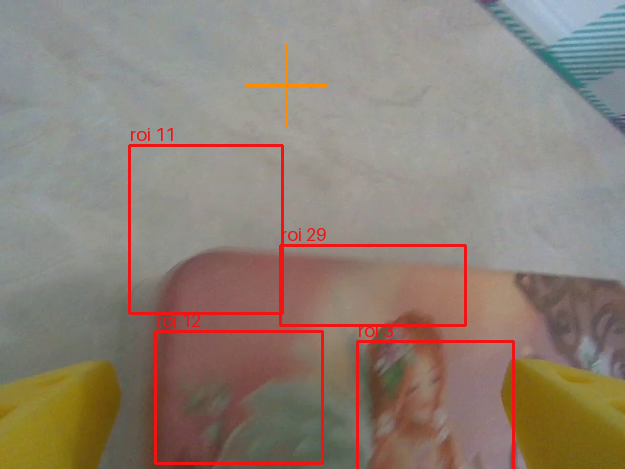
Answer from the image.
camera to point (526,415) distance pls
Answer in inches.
3.3 in
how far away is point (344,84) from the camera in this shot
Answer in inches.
9.2 in
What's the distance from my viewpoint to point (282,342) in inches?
3.6 in
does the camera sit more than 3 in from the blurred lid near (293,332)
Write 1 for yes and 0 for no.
1
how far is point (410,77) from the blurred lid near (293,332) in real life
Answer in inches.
9.2 in
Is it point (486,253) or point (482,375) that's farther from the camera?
point (486,253)
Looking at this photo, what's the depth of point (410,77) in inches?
10.6 in
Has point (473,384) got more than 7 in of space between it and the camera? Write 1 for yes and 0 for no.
0
